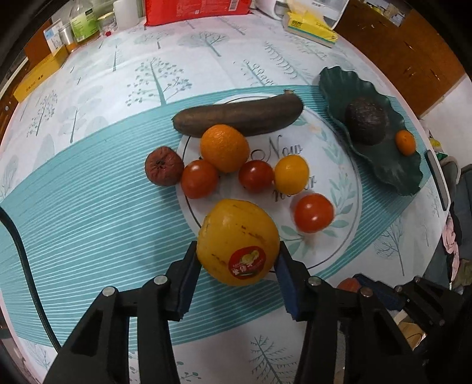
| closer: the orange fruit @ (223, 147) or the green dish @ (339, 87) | the orange fruit |
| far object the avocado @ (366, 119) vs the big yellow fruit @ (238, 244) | the avocado |
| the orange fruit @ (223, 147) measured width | 38 millimeters |
